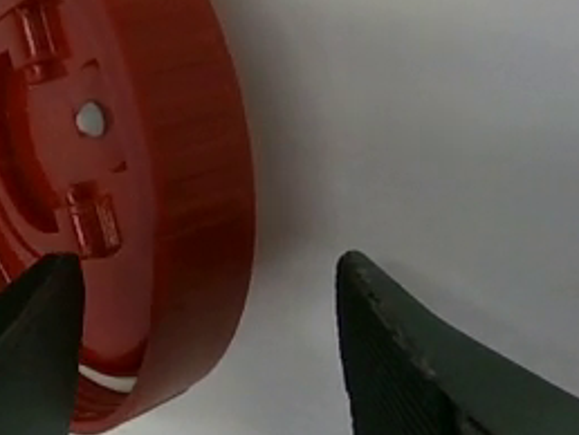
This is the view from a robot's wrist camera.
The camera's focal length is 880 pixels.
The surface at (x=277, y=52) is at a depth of 16.3cm.
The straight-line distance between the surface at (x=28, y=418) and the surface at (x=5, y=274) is 10.7cm.
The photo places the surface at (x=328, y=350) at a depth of 17.4cm.
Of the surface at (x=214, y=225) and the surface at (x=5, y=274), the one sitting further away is the surface at (x=5, y=274).
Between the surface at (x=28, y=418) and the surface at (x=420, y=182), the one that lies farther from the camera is the surface at (x=420, y=182).
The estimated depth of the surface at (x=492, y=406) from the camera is 8.6cm.
